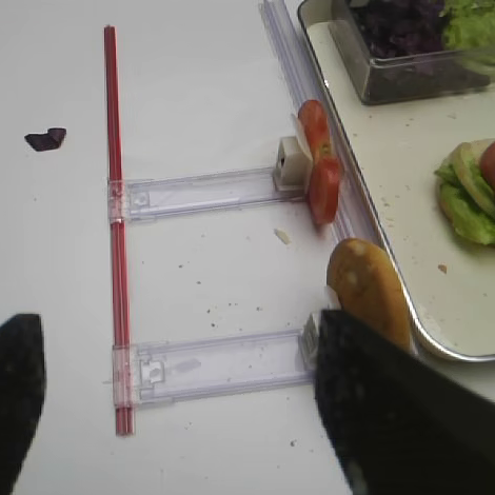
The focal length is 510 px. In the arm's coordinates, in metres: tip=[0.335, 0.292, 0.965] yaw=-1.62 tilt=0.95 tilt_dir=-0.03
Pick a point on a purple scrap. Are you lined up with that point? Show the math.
Purple scrap: pixel (46, 138)
Spot straight below the gripper: (190, 479)
Gap right in the picture ≈ -0.120 m
Gap up in the picture ≈ 0.273 m
Picture right, in the arm's axes = (cos(yaw), sin(yaw)) = (cos(-1.62), sin(-1.62)) = (-0.049, -0.999)
Picture up, in the arm's axes = (-sin(yaw), cos(yaw)) = (0.999, -0.049)
Move = gap right · picture right + gap up · picture up = -0.120 · (-0.049, -0.999) + 0.273 · (0.999, -0.049) = (0.279, 0.107) m
Goal = tip + move = (0.335, 0.292) + (0.279, 0.107) = (0.614, 0.399) m
Length of the move = √(0.279² + 0.107²) = 0.299 m
Lined up (within 0.02 m)? 0.299 ≥ 0.02, so no
